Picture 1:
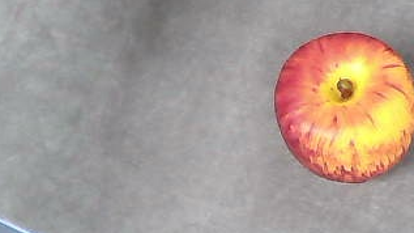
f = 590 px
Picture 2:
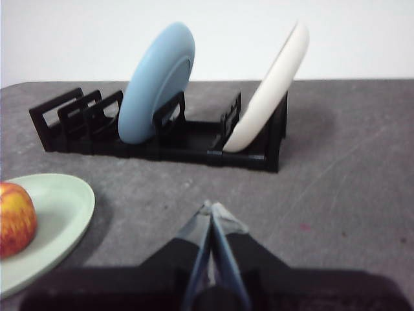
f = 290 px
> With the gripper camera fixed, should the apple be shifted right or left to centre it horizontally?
right
